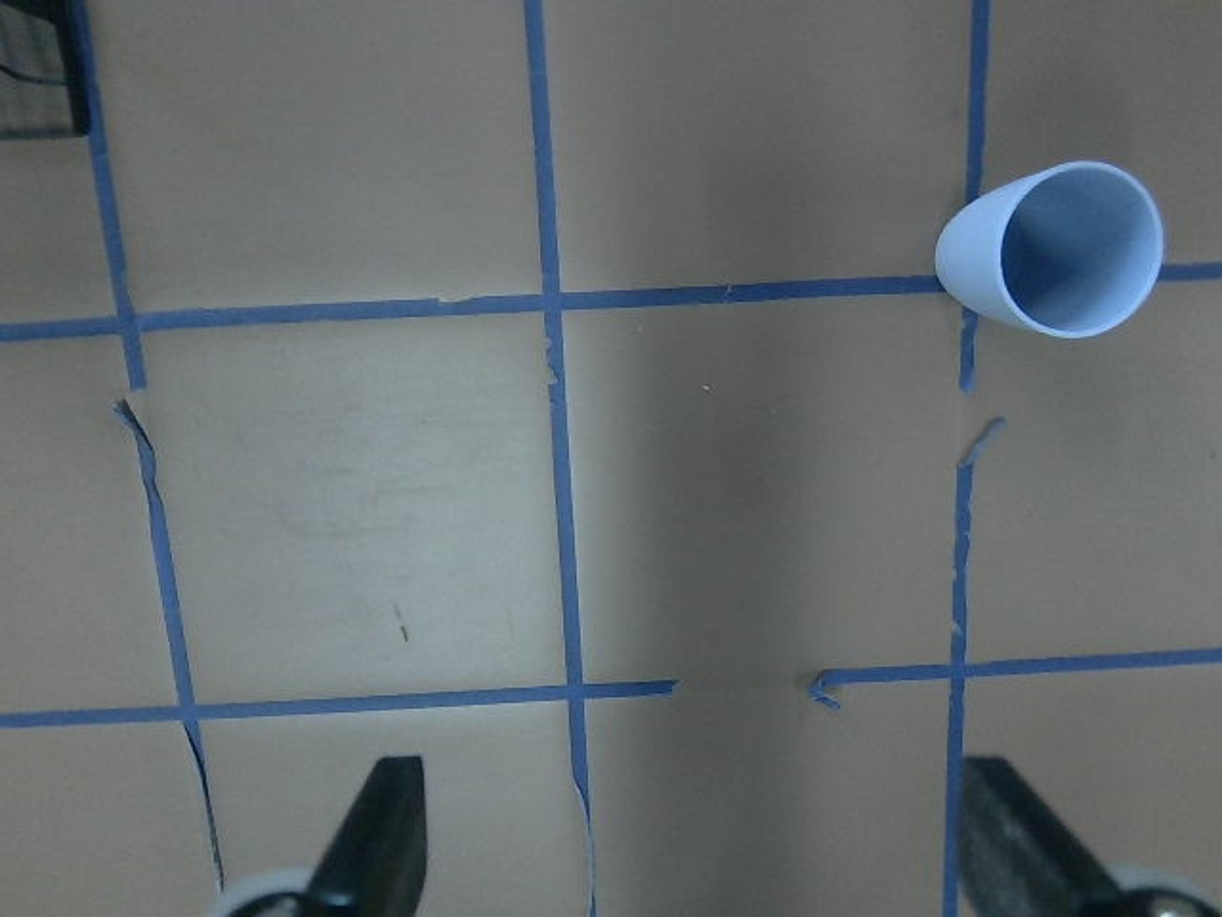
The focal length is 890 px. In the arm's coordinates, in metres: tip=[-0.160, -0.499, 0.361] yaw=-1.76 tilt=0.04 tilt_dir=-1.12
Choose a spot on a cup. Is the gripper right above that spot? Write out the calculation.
Cup: at (1054, 256)
Where the gripper would land: (621, 503)
Error right in the image ≈ 0.237 m
Error up in the image ≈ 0.135 m
Image right, in the arm's axes = (cos(yaw), sin(yaw)) = (cos(-1.76), sin(-1.76)) = (-0.188, -0.982)
Image up, in the arm's axes = (-sin(yaw), cos(yaw)) = (0.982, -0.188)
Move = error right * image right + error up * image up = 0.237 * (-0.188, -0.982) + 0.135 * (0.982, -0.188) = (0.088, -0.258) m
Target = tip + move = (-0.160, -0.499) + (0.088, -0.258) = (-0.072, -0.757) m
Distance to move = sqrt(0.088^2 + (-0.258)^2) = 0.273 m
Lined up (within 0.02 m)? 0.273 >= 0.02, so no
